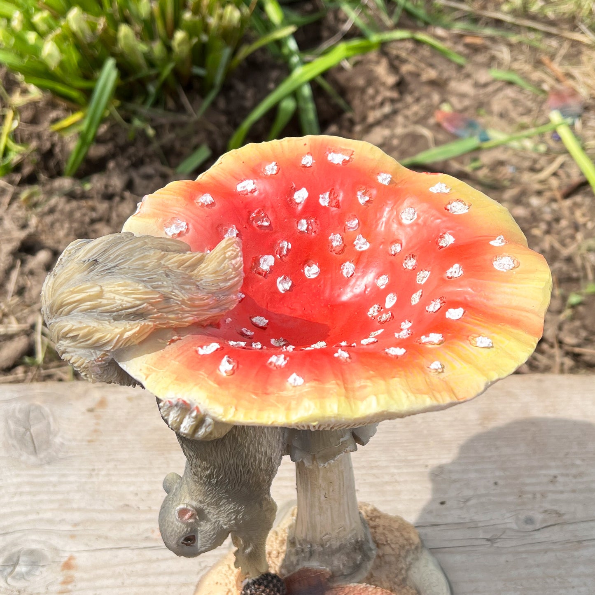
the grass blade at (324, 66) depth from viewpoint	24 inches.
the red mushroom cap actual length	6 inches.
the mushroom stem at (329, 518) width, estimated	1 inch.
